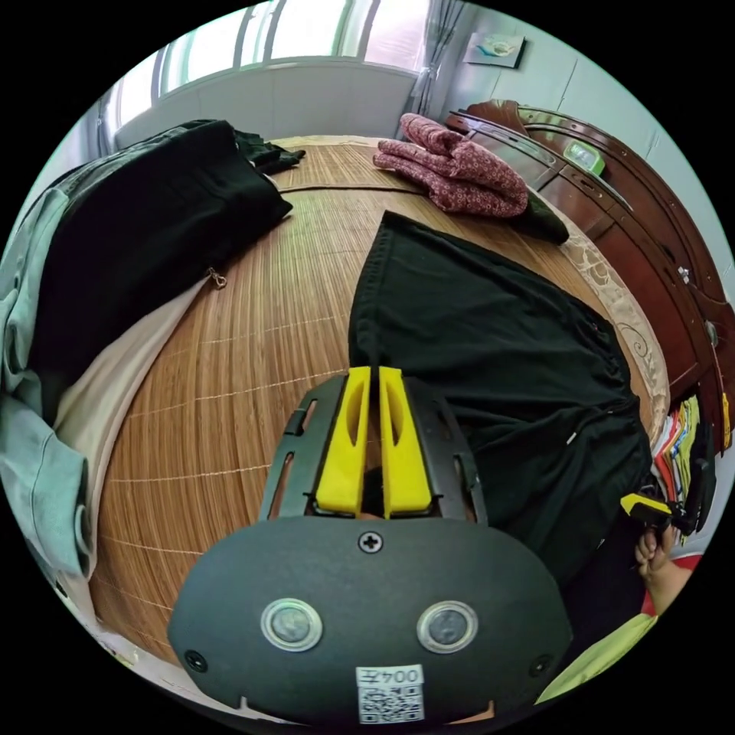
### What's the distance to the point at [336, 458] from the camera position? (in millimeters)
73 mm

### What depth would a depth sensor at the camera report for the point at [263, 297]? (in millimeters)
213 mm

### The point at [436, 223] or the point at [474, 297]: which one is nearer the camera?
the point at [474, 297]

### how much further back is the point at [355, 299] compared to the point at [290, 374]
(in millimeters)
39 mm

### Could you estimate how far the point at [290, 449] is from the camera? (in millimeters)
75 mm

